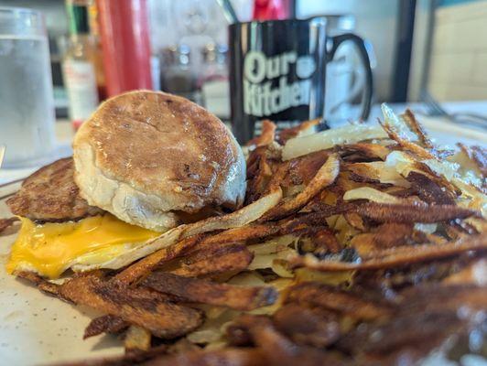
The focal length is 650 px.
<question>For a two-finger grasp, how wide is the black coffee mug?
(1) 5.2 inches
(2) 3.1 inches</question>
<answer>2</answer>
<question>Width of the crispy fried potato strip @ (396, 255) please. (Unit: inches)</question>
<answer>0.3 inches</answer>
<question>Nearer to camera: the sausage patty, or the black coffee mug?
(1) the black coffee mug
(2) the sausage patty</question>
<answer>2</answer>
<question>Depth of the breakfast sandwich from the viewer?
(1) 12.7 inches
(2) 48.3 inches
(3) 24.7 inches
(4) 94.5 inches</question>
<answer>1</answer>
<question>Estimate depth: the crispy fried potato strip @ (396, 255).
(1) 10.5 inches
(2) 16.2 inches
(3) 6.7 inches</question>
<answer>1</answer>
